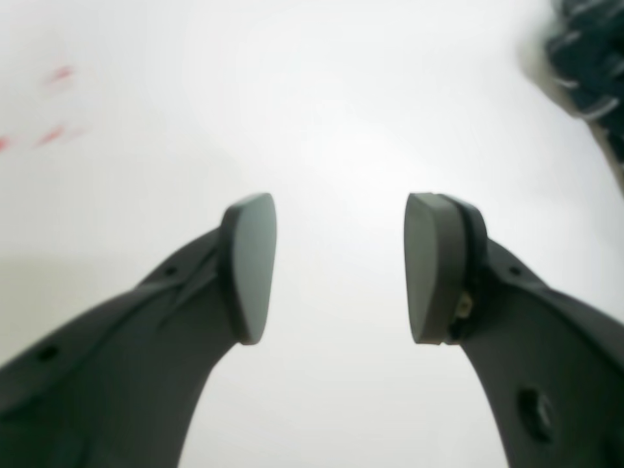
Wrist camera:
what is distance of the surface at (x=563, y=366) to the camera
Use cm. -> 5.7
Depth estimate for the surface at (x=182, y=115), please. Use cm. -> 23.8
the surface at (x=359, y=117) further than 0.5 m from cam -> No
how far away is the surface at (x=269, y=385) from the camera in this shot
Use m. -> 0.224
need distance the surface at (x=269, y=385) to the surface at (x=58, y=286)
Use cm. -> 14.4
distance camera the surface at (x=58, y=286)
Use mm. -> 235
